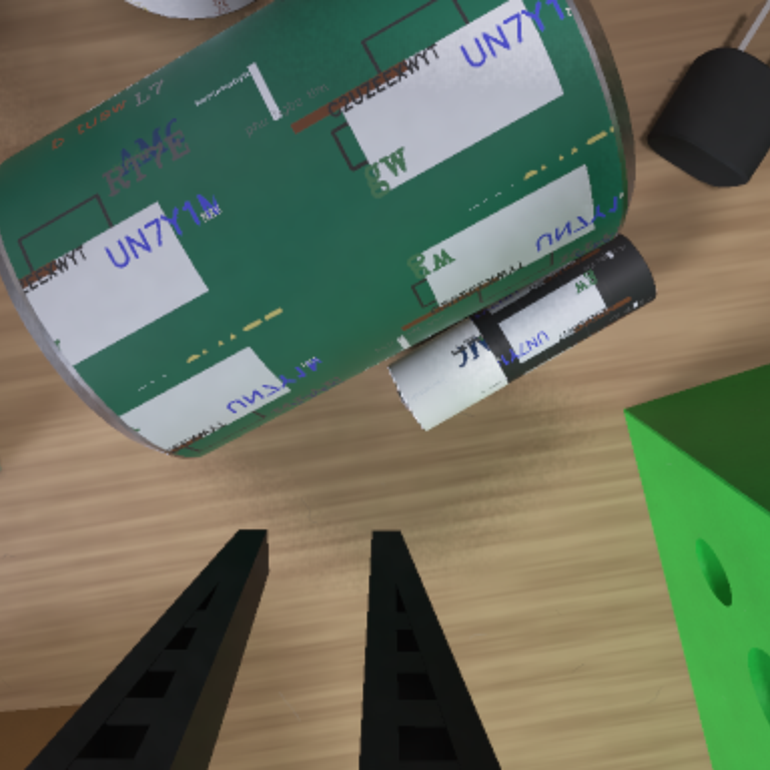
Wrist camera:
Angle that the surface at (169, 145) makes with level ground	29°
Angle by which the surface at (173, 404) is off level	35°
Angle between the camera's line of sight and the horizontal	77°
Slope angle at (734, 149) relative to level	1°
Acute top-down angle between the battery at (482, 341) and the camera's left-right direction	31°
